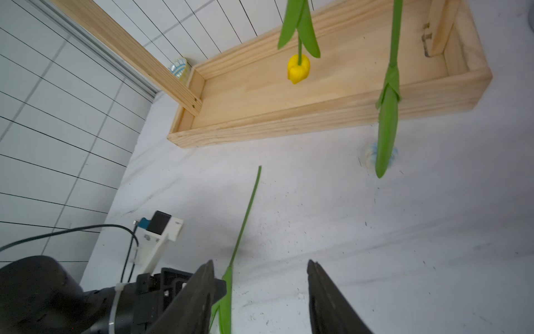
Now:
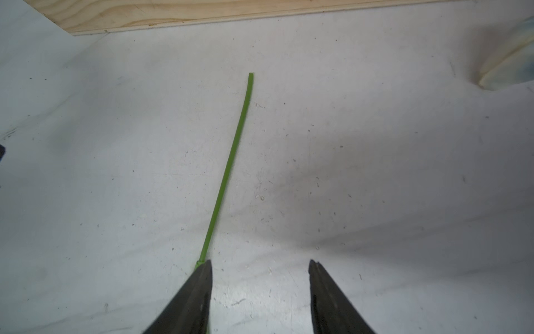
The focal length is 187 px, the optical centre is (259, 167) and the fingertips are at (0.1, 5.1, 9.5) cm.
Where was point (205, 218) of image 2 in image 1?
[233, 243]
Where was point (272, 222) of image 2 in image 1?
[265, 246]
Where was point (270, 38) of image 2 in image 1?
[270, 148]
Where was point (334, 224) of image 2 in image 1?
[296, 248]
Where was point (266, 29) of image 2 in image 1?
[268, 143]
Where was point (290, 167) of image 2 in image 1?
[275, 215]
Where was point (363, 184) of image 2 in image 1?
[312, 226]
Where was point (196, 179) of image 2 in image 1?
[230, 221]
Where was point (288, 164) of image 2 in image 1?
[275, 214]
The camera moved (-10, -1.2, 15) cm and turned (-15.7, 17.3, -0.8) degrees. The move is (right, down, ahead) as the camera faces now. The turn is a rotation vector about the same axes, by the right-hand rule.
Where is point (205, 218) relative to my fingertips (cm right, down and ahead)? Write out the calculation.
Same point in image 1: (233, 243)
Lens distortion: small
Corrected for the turn = (233, 243) rotated by (15.7, -17.3, 0.8) degrees = (174, 191)
Parallax in x = 174 - 205 = -31 px
Pixels from centre = 174 - 259 = -85 px
Depth = (focal length * move right - pixels from centre * move ahead) / parallax = (187 * (-10) - (-85) * 15) / (-31) = (-1870 - (-1275)) / (-31) = -595 / (-31) = 19.2 cm
Right of the camera ~ -5.6 cm
Down from the camera ~ 5.0 cm
Offset = (right, down, depth) - fingertips = (-5.6, 5.0, 19.2) - (0.1, 5.1, 9.5) = (-5.7, -0.1, 9.7) cm
Would the fingertips close on that exact spot? no
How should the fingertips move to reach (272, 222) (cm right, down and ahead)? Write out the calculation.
Same point in image 1: (265, 246)
Lens distortion: small
Corrected for the turn = (265, 246) rotated by (15.7, -17.3, 0.8) degrees = (208, 192)
Parallax in x = 208 - 272 = -64 px
Pixels from centre = 208 - 259 = -51 px
Depth = (focal length * move right - pixels from centre * move ahead) / parallax = (187 * (-10) - (-51) * 15) / (-64) = (-1870 - (-765)) / (-64) = -1105 / (-64) = 17.3 cm
Right of the camera ~ 1.2 cm
Down from the camera ~ 4.8 cm
Offset = (right, down, depth) - fingertips = (1.2, 4.8, 17.3) - (0.1, 5.1, 9.5) = (1.1, -0.3, 7.8) cm
Would the fingertips close on that exact spot? no
